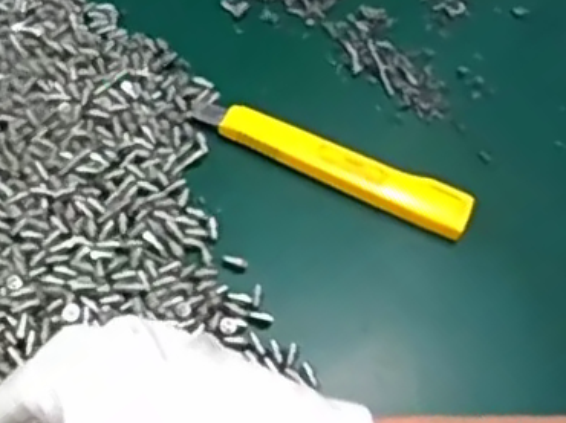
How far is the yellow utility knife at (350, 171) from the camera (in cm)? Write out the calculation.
Edges: (192, 103), (470, 221)
Real span across the view ≈ 13.3 cm
Apparent span = √((470 − 192)² + (221 − 103)²) = 302 px
Focal length ≈ 910 px
Depth = focal length × real span ÷ apparent span = 910 × 13.3 ÷ 302 = 40.1 cm
